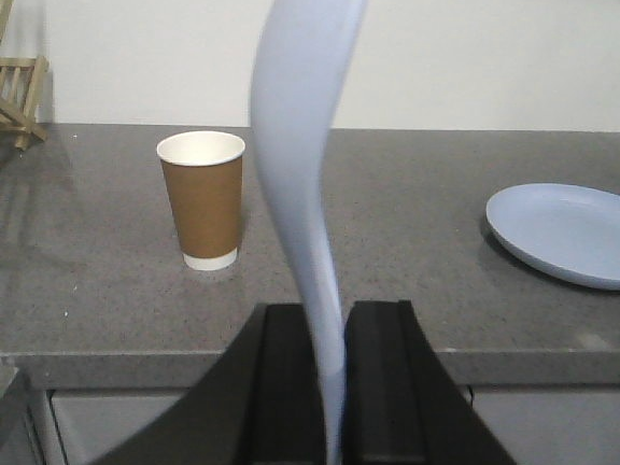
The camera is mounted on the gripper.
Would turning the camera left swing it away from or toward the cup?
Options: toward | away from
toward

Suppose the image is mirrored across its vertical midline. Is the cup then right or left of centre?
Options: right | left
right

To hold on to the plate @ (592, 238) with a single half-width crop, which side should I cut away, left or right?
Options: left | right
left

